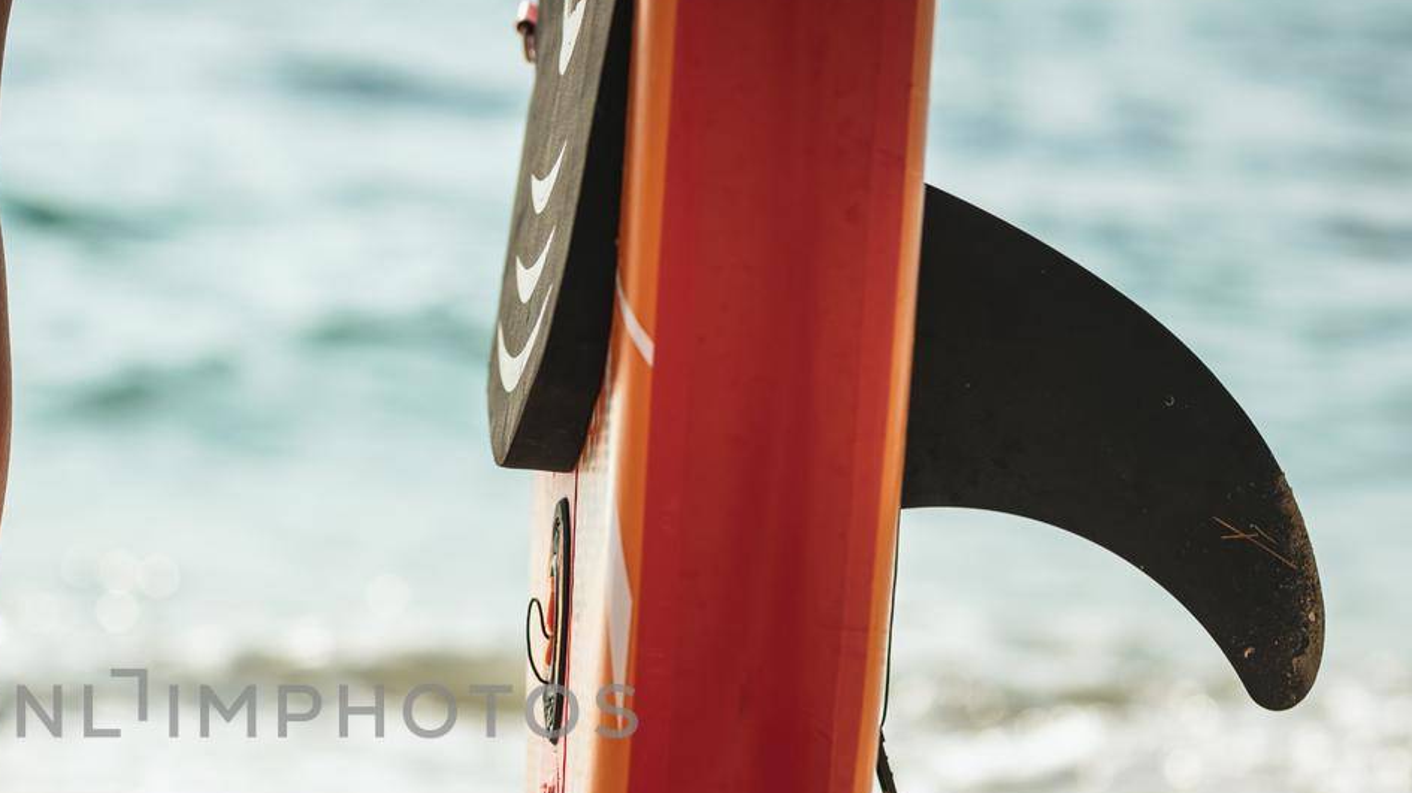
[request] Find the distance between the black surfboard fin and the camera. Use centimetres.
[reply] Looks like 119.7 cm.
